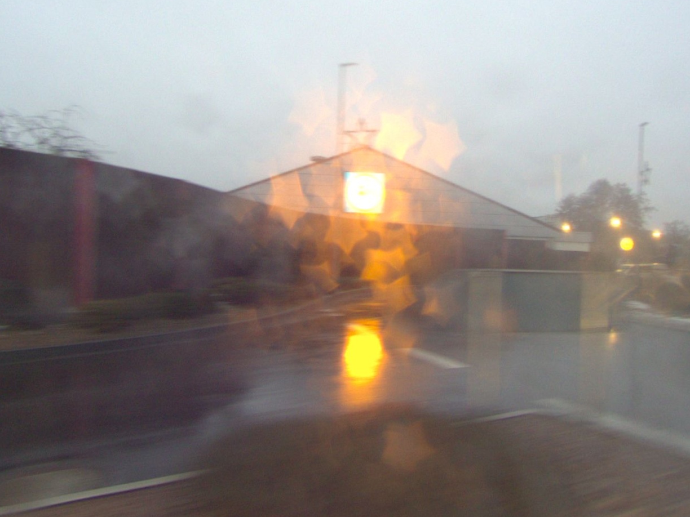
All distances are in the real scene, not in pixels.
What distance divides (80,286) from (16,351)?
3.61m

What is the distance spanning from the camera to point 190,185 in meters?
11.6

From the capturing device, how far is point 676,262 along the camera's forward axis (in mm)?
14395

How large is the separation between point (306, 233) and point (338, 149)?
19.6 m

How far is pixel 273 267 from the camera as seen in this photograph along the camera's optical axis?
14.8 m

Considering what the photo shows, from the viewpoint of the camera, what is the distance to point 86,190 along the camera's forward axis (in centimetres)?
1072

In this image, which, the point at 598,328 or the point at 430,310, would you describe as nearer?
the point at 430,310

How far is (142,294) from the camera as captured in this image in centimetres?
1032

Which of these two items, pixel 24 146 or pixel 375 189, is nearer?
pixel 24 146

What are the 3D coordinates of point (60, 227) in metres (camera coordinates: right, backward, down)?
(-5.43, -10.24, -0.56)

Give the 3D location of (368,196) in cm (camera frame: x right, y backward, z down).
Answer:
(144, -3490, -374)

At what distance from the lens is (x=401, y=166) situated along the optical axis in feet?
116

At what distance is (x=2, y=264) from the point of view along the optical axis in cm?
942

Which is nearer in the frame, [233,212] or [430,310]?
[430,310]

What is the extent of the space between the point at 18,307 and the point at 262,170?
26754 mm

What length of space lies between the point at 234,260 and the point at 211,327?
517 centimetres

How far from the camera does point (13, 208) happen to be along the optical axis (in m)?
9.58

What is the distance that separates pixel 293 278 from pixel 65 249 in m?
8.36

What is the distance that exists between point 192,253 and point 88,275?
132 inches

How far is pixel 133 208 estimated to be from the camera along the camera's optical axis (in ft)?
34.1

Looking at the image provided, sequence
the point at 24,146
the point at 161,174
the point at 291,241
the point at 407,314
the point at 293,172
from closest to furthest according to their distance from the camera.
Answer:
the point at 24,146 → the point at 161,174 → the point at 291,241 → the point at 407,314 → the point at 293,172

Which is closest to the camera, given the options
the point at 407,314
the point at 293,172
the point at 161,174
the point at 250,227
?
the point at 161,174

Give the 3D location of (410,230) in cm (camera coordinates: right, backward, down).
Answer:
(331, -2902, -139)
